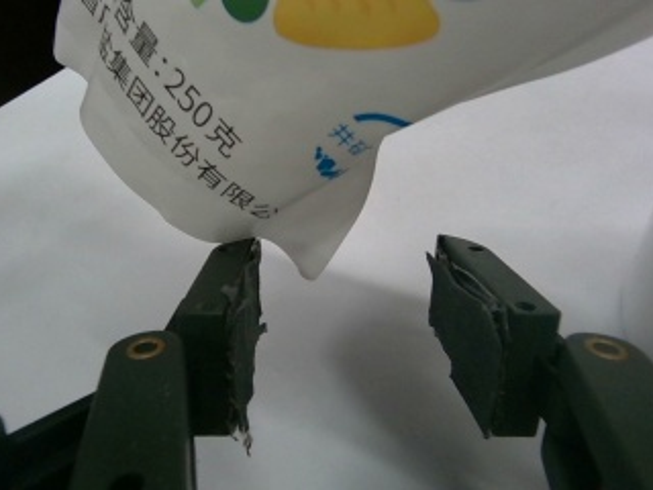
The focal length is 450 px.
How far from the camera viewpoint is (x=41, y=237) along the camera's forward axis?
8.10 inches

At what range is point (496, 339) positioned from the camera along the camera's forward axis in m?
0.072

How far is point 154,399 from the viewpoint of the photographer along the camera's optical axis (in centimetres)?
5.7

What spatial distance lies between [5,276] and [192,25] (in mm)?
175

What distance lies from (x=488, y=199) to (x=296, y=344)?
0.272ft

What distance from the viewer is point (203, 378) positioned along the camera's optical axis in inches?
2.84

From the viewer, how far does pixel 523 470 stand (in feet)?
0.325

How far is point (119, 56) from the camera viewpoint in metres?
0.078

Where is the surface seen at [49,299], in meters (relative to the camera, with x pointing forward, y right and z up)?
(0.174, -0.112, -0.022)

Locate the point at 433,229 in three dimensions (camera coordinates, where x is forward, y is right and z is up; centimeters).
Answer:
(15.3, 3.6, 0.5)

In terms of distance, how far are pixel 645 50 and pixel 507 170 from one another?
0.313 feet

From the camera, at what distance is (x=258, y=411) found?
0.401ft

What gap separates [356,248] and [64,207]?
0.159 meters

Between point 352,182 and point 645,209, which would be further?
point 645,209

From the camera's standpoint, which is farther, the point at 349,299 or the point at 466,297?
the point at 349,299

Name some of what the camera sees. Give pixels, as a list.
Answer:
- pouch (286, 131)

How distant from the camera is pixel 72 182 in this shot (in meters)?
0.234

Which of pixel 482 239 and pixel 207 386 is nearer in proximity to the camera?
pixel 207 386
